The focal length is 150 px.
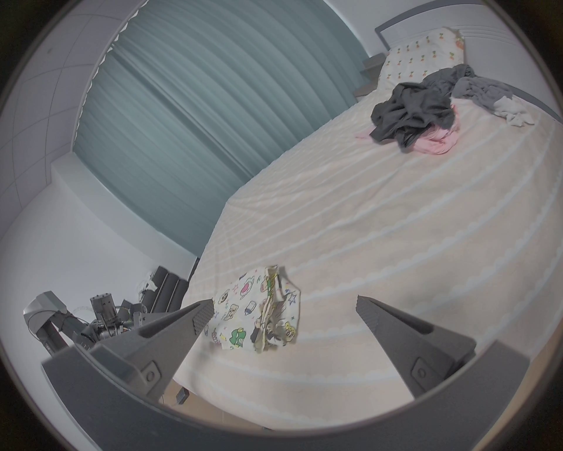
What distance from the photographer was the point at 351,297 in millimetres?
233

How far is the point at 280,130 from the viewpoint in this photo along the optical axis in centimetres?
127.4

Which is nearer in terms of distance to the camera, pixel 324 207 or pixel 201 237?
pixel 324 207

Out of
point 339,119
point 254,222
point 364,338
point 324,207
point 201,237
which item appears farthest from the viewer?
point 201,237

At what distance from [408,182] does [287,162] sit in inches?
31.16

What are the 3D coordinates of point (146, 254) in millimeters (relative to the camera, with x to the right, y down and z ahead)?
(-1831, 384, 1623)

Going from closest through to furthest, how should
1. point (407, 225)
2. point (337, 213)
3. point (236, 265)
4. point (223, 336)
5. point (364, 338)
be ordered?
point (364, 338)
point (407, 225)
point (223, 336)
point (337, 213)
point (236, 265)

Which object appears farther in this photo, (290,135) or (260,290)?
(290,135)

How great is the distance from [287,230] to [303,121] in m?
1.247

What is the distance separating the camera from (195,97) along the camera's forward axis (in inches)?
39.04

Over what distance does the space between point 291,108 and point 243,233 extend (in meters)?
1.206

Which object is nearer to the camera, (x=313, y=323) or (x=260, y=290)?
(x=313, y=323)

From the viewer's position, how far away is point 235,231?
0.792m

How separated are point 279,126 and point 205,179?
960 millimetres

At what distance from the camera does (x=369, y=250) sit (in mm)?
262

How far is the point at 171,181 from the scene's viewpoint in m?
1.507

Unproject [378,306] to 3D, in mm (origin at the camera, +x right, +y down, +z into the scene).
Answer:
(52, 43, 66)

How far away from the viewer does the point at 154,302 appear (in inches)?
55.94

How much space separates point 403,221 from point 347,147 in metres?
0.441

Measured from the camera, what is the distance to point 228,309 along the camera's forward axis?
35.7 centimetres

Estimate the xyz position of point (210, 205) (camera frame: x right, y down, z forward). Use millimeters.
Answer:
(-868, -251, 1757)

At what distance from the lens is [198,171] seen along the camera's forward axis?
1.468m

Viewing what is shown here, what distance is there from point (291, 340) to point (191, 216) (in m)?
2.020
